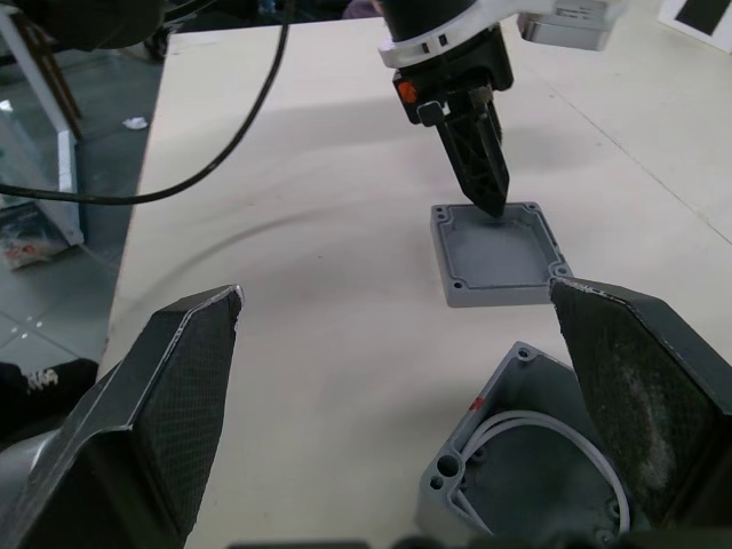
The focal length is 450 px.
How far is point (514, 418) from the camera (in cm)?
19.0
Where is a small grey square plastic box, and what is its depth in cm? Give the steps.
Position in the image: (496, 262)
Endpoints: (437, 256), (559, 251)
Apparent size = √((559 - 437)² + (256 - 251)²) = 122 px
Real size ≈ 6.9 cm
Depth = focal length × real size / apparent size = 450 × 6.9 / 122 = 25.5 cm
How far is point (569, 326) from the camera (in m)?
0.097
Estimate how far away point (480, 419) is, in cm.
18.5
